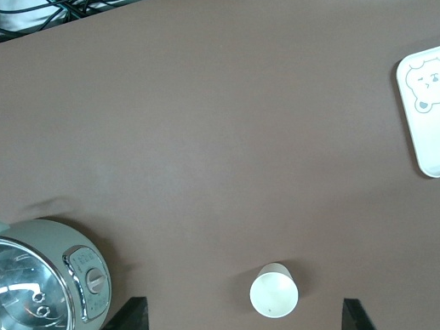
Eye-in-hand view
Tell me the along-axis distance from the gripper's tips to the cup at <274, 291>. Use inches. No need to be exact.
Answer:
14 inches ahead.
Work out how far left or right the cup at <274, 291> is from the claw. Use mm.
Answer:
About 24 millimeters right, I think.
